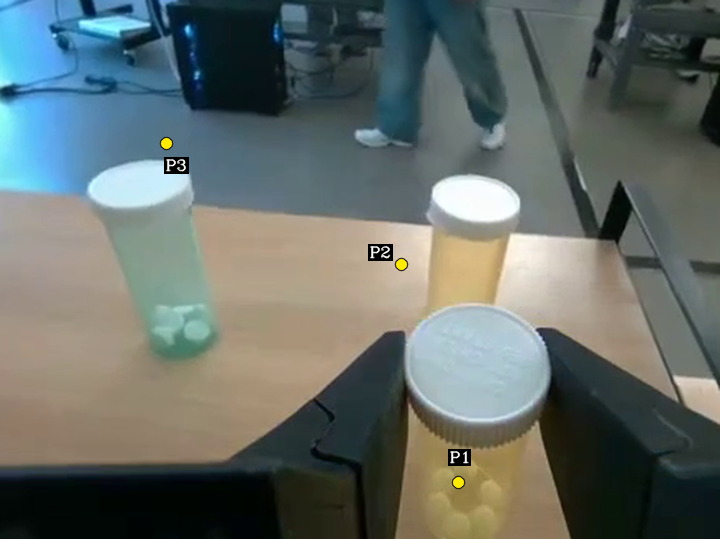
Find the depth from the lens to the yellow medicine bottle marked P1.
about 0.10 m
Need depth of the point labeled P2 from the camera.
about 0.23 m
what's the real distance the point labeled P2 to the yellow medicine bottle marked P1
about 0.13 m
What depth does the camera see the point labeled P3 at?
about 2.47 m
